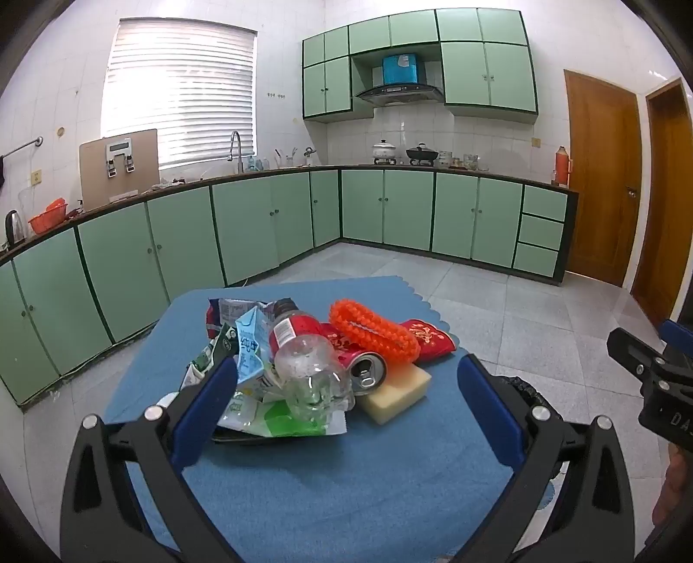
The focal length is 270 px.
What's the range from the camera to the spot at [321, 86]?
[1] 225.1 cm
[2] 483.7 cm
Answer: [1]
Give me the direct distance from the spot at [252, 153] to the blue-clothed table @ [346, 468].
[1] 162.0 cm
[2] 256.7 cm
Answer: [2]
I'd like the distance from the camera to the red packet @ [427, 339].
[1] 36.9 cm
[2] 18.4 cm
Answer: [1]
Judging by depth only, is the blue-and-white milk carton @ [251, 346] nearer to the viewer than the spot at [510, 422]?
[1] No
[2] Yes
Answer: [1]
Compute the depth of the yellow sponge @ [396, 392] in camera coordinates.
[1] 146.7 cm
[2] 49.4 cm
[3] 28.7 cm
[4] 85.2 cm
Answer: [3]
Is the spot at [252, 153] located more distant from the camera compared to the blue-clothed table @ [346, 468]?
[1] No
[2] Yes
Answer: [2]
